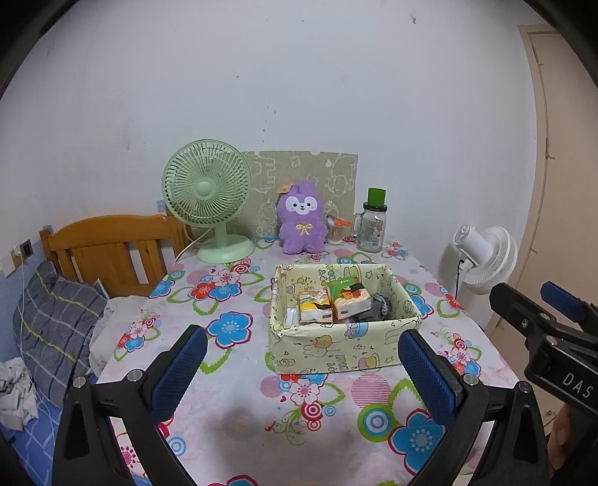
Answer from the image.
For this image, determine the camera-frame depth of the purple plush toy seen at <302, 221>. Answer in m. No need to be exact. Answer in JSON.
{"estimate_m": 0.63}

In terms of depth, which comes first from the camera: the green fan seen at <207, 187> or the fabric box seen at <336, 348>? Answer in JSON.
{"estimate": "fabric box"}

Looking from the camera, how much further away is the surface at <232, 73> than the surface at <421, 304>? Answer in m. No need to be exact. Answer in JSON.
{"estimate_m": 0.07}

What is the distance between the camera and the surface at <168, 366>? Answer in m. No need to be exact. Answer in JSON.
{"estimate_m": 0.07}

